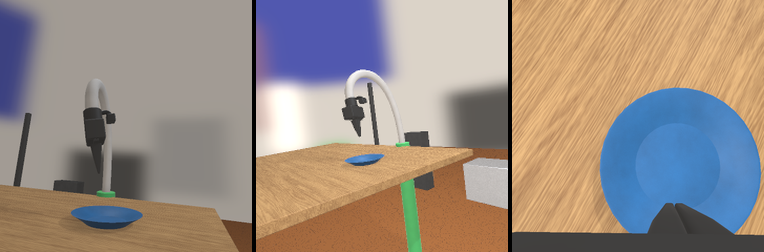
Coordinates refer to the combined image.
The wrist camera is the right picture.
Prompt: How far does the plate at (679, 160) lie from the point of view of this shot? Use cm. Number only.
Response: 26.8

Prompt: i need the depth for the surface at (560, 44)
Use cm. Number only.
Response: 29.5

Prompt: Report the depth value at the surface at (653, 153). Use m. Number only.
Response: 0.269

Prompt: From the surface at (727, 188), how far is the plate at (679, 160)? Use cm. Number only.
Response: 6.5

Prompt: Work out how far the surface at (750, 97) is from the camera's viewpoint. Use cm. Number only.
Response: 29.0

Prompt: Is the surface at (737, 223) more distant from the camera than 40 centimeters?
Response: no

